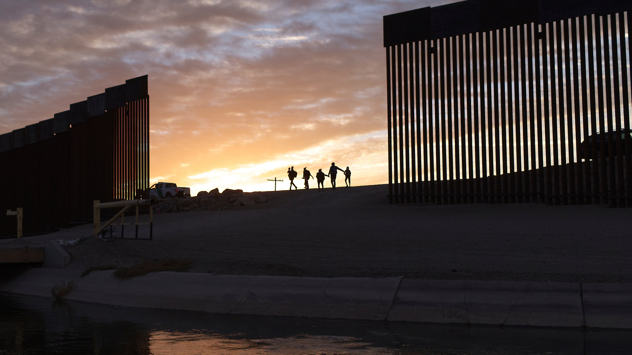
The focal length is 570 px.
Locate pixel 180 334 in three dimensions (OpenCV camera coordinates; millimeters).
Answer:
(-1891, 2198, 7906)

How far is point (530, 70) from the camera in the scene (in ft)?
59.3

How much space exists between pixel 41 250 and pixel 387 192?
14071 millimetres

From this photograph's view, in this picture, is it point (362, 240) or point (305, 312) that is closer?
point (305, 312)

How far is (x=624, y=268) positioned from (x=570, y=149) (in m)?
7.76

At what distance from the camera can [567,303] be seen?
8188mm

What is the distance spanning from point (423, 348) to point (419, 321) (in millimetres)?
1698

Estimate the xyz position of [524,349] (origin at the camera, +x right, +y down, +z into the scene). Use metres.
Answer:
(2.45, 2.03, 6.64)

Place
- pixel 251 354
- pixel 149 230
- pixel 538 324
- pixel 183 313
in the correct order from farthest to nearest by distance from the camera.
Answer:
1. pixel 149 230
2. pixel 183 313
3. pixel 538 324
4. pixel 251 354

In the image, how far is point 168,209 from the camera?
2766 cm

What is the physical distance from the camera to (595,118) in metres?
16.9

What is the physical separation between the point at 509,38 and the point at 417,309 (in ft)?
41.6

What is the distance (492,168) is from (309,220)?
6.22 m

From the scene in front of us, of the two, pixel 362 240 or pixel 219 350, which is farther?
pixel 362 240

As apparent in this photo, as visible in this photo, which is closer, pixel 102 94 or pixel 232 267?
pixel 232 267

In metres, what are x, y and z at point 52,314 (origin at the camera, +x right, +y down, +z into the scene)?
(-4.76, 2.47, 10.20)

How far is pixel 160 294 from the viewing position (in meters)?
10.9

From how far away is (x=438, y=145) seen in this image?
1923 centimetres

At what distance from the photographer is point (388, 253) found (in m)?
12.9

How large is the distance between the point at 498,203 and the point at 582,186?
255cm

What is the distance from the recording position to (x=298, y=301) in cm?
941

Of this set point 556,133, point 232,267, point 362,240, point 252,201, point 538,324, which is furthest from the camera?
point 252,201

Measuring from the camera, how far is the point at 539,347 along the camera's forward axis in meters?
6.76
